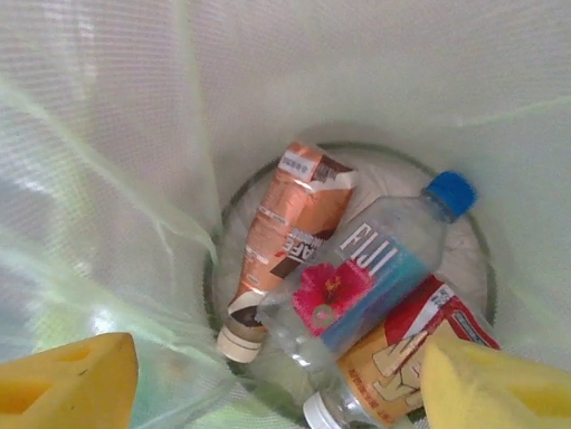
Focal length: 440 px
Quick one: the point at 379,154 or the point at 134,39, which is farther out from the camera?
Between the point at 134,39 and the point at 379,154, the object deeper in the scene is the point at 379,154.
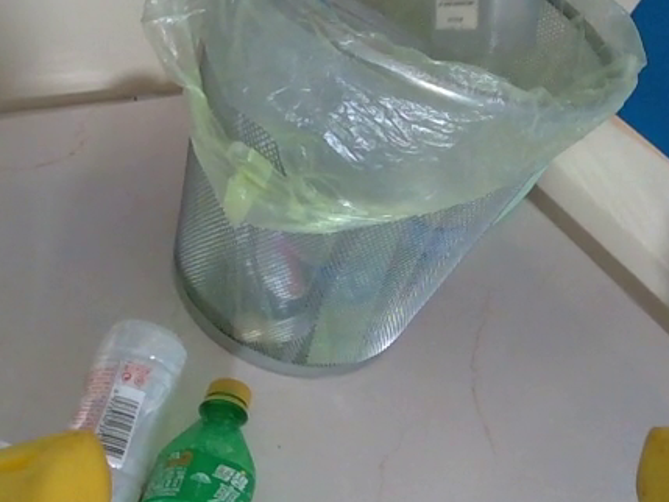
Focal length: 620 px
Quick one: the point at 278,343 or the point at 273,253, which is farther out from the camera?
Between the point at 273,253 and the point at 278,343, the object deeper in the scene is the point at 278,343.
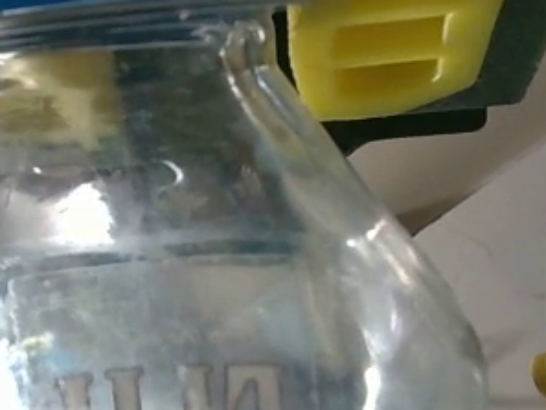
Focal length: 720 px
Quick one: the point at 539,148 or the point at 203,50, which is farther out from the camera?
Between the point at 203,50 and the point at 539,148, the object deeper in the scene is the point at 539,148.
